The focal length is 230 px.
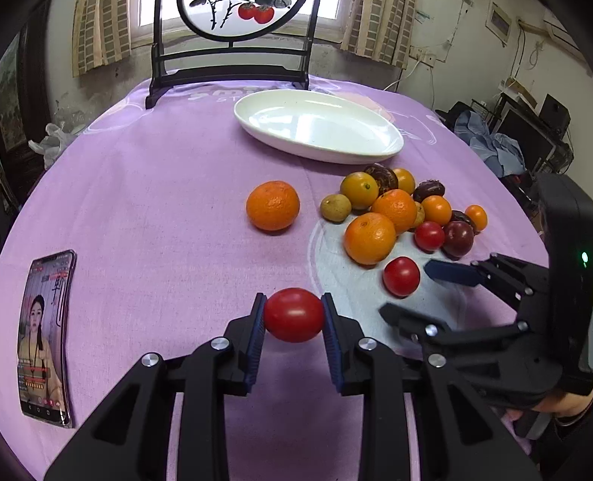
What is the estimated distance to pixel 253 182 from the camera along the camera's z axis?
0.761 ft

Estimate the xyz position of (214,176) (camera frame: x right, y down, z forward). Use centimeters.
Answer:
(-8.7, -6.8, 22.9)

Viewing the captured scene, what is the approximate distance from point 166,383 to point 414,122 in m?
0.61

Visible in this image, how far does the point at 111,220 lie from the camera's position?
0.567ft

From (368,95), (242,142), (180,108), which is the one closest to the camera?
(242,142)

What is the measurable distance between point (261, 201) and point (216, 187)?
0.07 meters

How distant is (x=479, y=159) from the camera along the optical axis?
1.421 ft

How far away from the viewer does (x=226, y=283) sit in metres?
0.16

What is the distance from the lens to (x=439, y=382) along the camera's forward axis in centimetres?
5.3

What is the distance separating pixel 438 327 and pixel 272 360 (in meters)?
0.10

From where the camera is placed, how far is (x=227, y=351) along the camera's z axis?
0.244 feet

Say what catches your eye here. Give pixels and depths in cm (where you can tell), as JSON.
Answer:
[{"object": "white dish", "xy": [319, 125], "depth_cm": 33.5}, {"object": "screen stand", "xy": [228, 67], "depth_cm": 40.0}, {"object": "table", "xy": [164, 191], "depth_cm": 20.5}, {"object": "phone", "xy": [45, 335]}, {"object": "small red tomato", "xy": [293, 315], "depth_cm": 10.2}]

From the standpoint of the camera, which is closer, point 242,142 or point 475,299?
point 475,299

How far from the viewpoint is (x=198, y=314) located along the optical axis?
142 millimetres

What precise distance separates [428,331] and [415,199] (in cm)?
18.0

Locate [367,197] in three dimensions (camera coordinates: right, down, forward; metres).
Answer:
(0.065, -0.040, 0.202)

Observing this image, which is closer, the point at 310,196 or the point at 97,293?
the point at 97,293

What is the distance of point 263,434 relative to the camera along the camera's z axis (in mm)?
100
